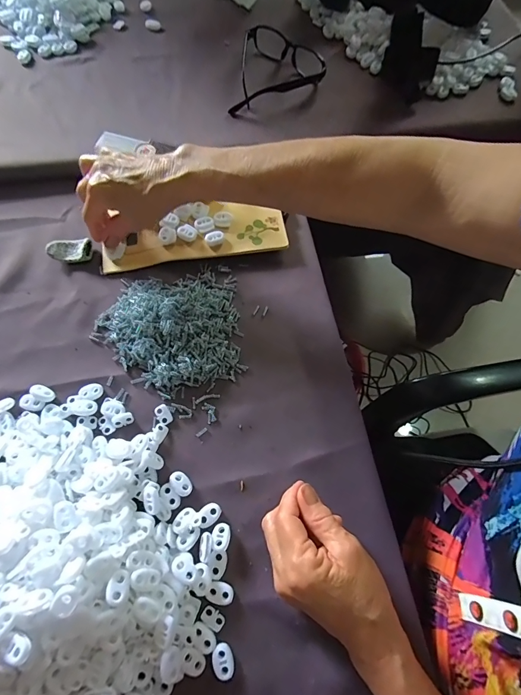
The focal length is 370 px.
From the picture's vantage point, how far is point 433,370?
95.7 cm

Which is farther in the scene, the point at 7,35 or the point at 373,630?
the point at 7,35

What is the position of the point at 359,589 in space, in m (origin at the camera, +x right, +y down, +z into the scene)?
(0.067, 0.164, 0.244)

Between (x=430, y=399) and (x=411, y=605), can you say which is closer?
(x=411, y=605)

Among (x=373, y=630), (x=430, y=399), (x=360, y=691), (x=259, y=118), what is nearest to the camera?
(x=373, y=630)

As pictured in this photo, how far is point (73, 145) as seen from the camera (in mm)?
475

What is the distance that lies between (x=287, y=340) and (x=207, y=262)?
0.13m

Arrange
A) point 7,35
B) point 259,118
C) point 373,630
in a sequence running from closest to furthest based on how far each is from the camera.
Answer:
point 373,630 < point 259,118 < point 7,35

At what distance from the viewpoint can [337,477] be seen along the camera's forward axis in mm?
331

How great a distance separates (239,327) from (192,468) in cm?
14.8

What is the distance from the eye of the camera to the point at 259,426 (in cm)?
34.4

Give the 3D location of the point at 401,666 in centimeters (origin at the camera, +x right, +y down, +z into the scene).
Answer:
(9.2, 20.9, 23.4)

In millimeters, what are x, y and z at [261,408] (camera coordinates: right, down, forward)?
(1, 59, 350)

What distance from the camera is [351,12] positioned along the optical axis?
22.21 inches

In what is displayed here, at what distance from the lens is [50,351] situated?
1.222ft

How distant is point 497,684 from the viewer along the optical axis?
24.3cm

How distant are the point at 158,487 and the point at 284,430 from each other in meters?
0.12

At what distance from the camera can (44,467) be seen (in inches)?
11.86

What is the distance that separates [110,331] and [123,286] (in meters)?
0.06

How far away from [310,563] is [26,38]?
2.531 feet

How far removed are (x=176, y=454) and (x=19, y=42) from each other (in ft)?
2.12

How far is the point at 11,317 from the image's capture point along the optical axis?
38.7 centimetres
